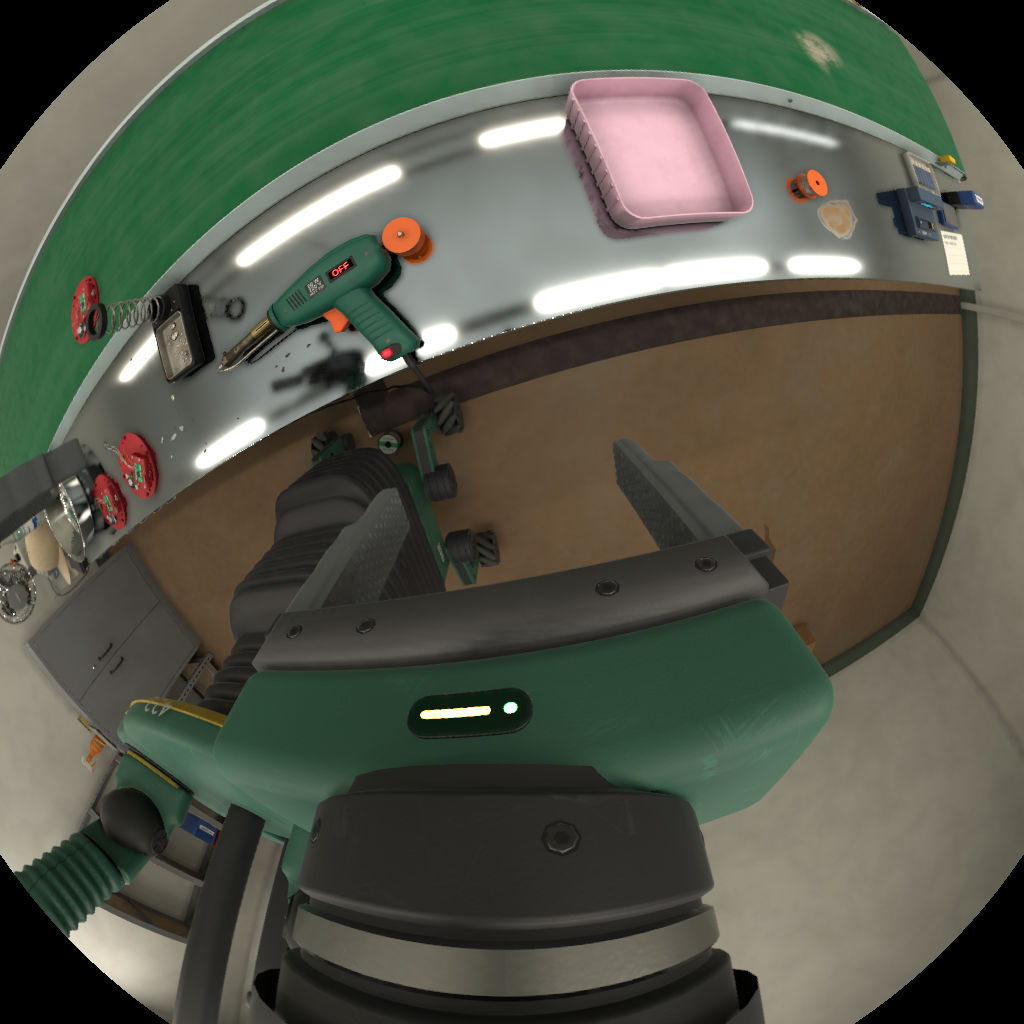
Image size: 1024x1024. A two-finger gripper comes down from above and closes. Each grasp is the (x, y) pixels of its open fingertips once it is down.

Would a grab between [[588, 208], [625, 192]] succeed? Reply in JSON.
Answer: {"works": true}

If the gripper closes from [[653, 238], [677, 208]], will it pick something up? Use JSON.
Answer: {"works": false, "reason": "slips"}

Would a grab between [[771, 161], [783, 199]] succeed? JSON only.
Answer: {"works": false, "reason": "misses"}

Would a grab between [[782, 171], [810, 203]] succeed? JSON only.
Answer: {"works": false, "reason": "slips"}

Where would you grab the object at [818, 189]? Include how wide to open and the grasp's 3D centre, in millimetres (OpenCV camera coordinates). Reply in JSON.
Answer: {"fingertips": [[797, 166], [818, 205]], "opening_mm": 56, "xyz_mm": [361, -397, 217]}

